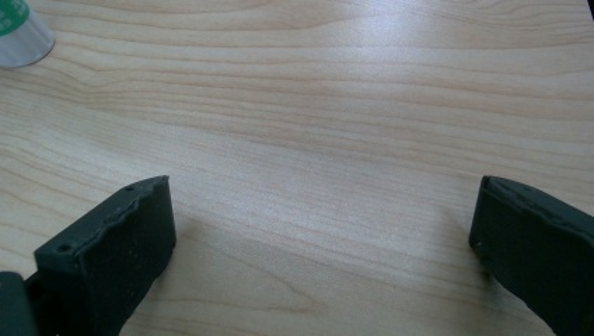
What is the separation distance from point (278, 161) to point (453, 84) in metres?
0.081

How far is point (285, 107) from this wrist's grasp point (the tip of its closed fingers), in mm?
36

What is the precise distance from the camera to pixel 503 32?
0.458 ft

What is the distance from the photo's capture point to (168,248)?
91 mm

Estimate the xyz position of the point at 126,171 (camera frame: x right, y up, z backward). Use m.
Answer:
(-0.060, -0.001, -0.108)

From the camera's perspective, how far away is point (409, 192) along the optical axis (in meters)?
0.105

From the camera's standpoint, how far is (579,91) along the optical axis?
0.409 feet

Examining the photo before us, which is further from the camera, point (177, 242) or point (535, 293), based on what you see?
point (177, 242)

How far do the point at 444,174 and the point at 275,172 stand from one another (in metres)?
0.060

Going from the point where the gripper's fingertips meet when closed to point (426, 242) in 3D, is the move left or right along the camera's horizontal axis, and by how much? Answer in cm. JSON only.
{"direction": "right", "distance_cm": 3.3}

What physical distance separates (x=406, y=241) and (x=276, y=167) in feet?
0.164

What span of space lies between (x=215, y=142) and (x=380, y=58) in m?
0.079

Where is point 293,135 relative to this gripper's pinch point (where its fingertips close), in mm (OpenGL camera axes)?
(-10, 21, -2)

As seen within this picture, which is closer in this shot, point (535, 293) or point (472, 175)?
point (535, 293)

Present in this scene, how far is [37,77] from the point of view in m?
0.127

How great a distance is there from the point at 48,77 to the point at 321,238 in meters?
0.132

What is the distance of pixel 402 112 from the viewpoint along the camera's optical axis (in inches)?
4.70

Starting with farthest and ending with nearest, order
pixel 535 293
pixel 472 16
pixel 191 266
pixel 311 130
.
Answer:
pixel 472 16, pixel 311 130, pixel 191 266, pixel 535 293

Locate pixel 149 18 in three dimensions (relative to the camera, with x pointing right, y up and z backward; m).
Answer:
(-0.070, 0.071, -0.143)

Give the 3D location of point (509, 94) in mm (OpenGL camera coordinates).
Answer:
(88, 31, -124)

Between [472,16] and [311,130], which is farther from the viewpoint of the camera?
[472,16]

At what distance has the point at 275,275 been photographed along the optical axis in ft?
0.303

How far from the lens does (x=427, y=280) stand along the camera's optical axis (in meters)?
0.092

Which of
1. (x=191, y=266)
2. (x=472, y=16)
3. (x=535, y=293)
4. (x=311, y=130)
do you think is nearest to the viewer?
(x=535, y=293)

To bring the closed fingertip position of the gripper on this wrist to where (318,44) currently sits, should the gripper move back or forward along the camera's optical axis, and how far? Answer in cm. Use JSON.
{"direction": "forward", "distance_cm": 2.4}

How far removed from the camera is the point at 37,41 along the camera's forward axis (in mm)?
128

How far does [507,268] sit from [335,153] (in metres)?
0.061
